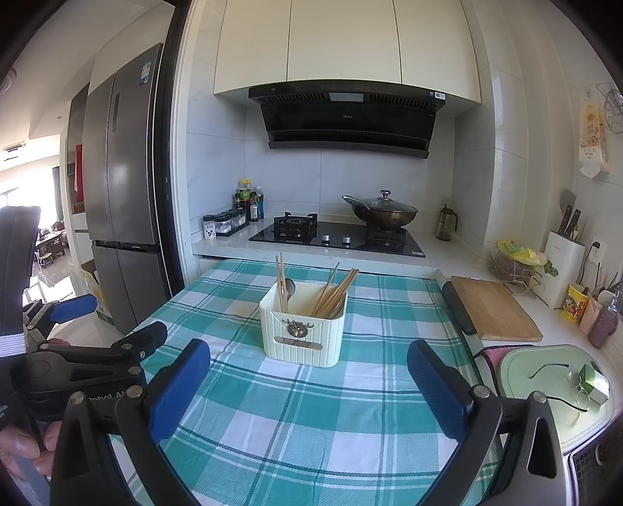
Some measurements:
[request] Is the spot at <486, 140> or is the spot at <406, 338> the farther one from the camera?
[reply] The spot at <486, 140>
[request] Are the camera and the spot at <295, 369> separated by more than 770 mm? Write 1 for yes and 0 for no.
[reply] 0
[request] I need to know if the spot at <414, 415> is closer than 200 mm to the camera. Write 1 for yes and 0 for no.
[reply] 0
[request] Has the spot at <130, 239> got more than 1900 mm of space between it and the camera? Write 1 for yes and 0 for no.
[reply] 0
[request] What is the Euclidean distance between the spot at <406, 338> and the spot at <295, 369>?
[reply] About 282 mm
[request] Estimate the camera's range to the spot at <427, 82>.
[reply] About 677 mm
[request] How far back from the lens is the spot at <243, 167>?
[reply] About 1340 mm
